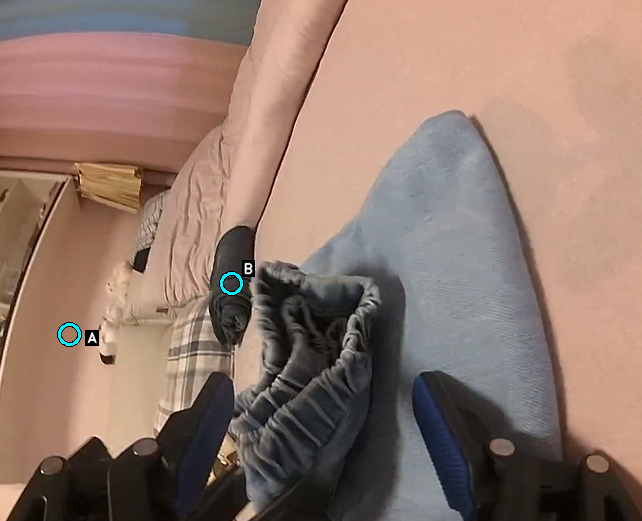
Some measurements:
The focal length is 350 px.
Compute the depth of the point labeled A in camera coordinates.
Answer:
Around 4.4 feet.
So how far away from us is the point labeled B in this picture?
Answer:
2.3 feet, roughly.
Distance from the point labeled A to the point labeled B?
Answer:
It's about 4.1 feet.
